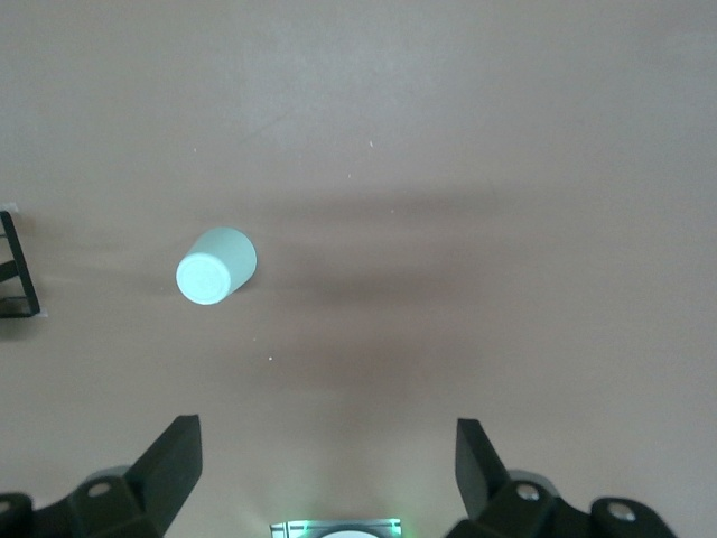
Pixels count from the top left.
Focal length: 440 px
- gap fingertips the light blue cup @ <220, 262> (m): 0.315
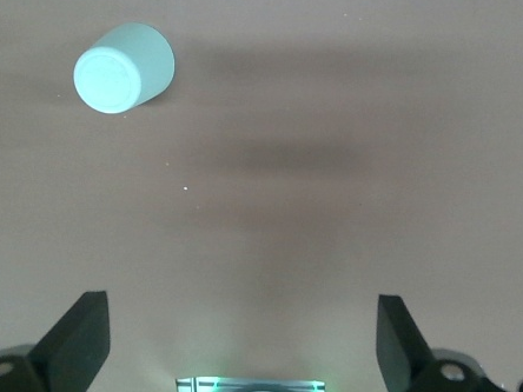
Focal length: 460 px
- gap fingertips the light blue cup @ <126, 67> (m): 0.260
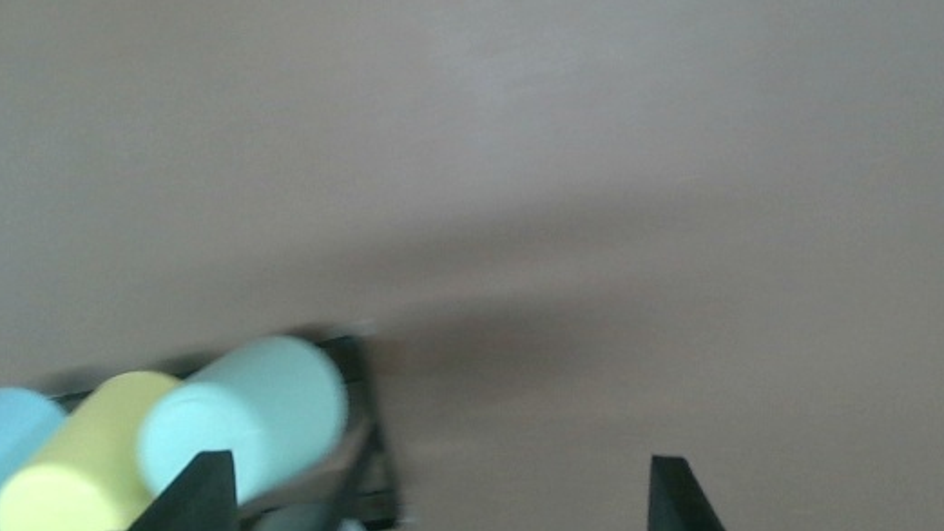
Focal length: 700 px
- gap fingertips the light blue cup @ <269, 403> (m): 0.192
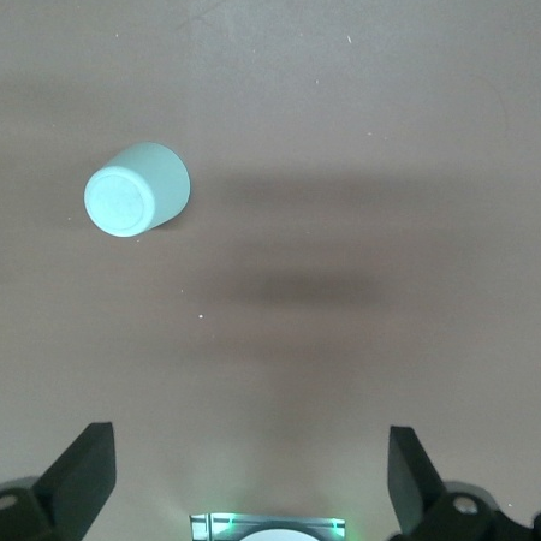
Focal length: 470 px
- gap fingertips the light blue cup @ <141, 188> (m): 0.249
